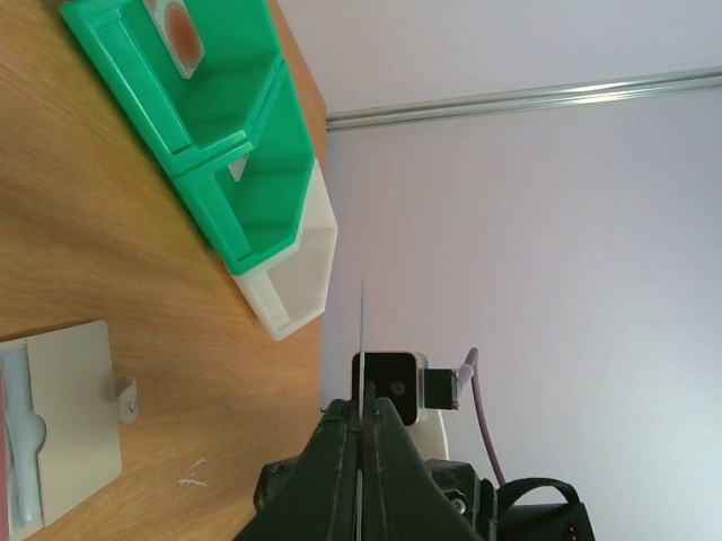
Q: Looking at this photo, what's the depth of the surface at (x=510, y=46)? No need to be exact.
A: 722 millimeters.
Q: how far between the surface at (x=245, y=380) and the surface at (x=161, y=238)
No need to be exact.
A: 200 millimeters.
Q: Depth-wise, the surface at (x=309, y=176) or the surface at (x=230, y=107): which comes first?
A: The surface at (x=230, y=107).
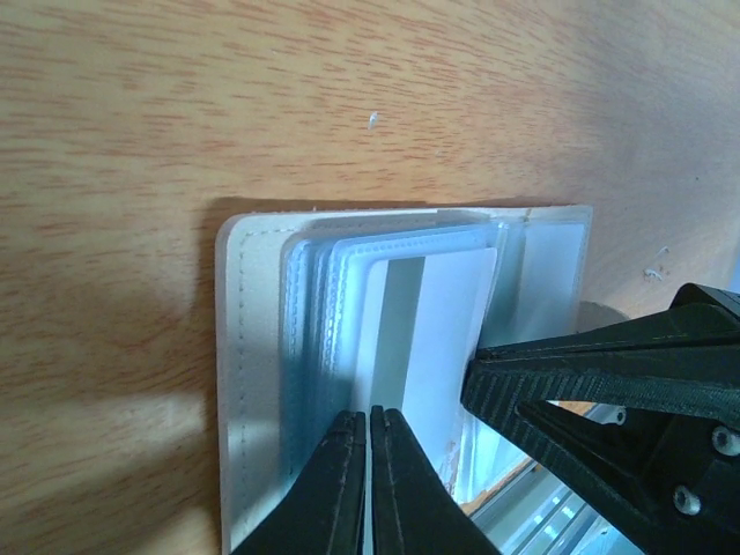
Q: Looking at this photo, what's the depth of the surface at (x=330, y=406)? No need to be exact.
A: 93 millimeters.
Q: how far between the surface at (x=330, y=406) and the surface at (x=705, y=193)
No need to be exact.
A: 367 millimeters.
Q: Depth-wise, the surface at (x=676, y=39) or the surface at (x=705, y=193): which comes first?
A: The surface at (x=676, y=39).
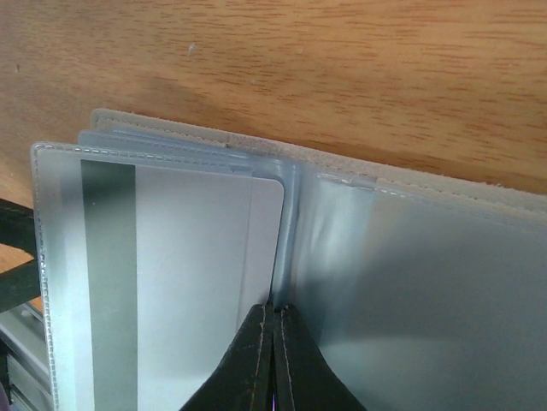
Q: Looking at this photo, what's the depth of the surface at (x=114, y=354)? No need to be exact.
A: 93 millimeters.
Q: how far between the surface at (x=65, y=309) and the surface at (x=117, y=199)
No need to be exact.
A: 34 millimeters.
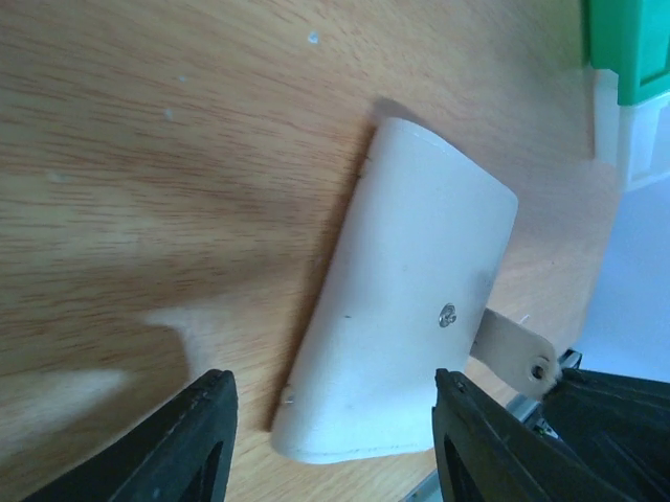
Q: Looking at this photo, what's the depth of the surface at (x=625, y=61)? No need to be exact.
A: 254 millimeters.
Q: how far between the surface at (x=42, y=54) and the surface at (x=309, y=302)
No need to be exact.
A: 87 millimeters.
